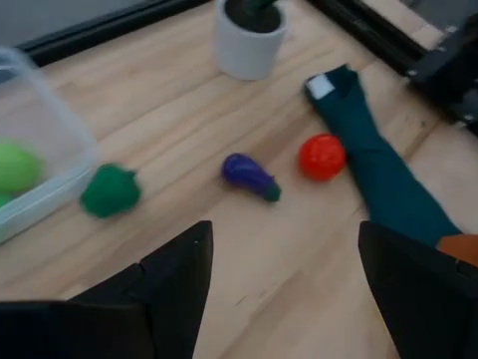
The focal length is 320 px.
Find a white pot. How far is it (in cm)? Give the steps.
Position in the image: (246, 48)
Endpoints: (215, 40), (282, 40)
Span in the image = 282 - 215 = 67 px
True span ≈ 8.9 cm
Depth = focal length · true span / span in the image = 320 · 8.9 / 67 = 42.5 cm
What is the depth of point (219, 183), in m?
0.373
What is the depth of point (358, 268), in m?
0.361
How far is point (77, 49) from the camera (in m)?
0.417
